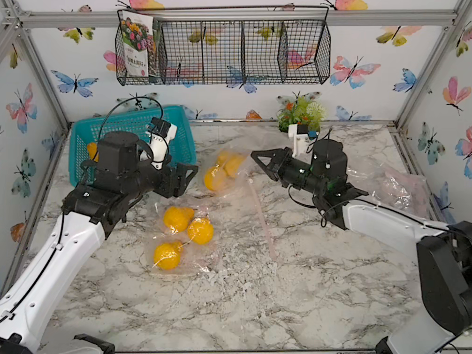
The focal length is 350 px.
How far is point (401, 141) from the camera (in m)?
1.236
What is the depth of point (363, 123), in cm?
124.0
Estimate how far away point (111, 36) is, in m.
0.904
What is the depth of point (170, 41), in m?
0.984
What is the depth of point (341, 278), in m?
0.890
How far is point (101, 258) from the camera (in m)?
0.926
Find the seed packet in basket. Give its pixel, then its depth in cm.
(136, 37), 90.8 cm
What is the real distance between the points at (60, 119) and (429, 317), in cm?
115.9
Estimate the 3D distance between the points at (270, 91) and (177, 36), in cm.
38.6
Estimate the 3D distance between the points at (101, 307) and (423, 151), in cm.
106.4
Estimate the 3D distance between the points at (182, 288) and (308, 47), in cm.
73.0
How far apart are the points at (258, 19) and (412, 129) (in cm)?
68.7
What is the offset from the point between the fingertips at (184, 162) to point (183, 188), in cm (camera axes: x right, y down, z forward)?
0.5, 5.2, -7.3
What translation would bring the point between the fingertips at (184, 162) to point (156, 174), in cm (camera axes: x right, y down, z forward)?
-4.4, 2.3, -10.1
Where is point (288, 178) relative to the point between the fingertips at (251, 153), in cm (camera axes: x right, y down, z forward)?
7.5, 5.4, -7.7
